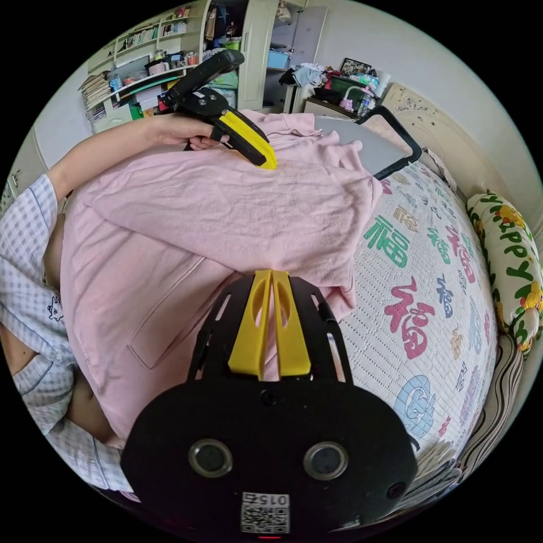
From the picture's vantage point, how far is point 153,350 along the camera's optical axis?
12.0 centimetres

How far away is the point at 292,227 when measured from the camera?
20.5 cm

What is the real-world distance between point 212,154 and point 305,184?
0.185 metres

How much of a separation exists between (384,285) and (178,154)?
1.408 ft

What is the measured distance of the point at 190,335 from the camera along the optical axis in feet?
0.469

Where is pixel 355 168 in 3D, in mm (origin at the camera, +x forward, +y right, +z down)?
(310, 210, -260)

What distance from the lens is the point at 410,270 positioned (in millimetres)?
226

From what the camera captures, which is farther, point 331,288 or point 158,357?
point 331,288

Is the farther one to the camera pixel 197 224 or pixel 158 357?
pixel 197 224

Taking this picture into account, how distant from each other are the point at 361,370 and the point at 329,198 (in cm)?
25.9

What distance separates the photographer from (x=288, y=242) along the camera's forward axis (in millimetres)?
195

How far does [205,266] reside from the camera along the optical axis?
0.534 ft

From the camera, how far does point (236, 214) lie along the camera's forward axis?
19.4 cm

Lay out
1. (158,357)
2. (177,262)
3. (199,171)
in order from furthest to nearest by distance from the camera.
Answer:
1. (199,171)
2. (177,262)
3. (158,357)

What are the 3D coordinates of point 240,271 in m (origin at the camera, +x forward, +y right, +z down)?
(0.172, -0.034, -0.002)

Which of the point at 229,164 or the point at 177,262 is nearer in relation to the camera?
the point at 177,262

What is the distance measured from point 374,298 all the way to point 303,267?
12.0 cm

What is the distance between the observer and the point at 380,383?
0.147 metres

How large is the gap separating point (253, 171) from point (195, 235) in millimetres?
161

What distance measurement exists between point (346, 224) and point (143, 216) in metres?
0.283

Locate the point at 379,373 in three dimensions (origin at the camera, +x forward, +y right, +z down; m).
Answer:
(0.153, 0.142, 0.131)

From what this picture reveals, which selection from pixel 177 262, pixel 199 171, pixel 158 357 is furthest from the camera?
pixel 199 171

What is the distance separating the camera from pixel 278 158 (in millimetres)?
277
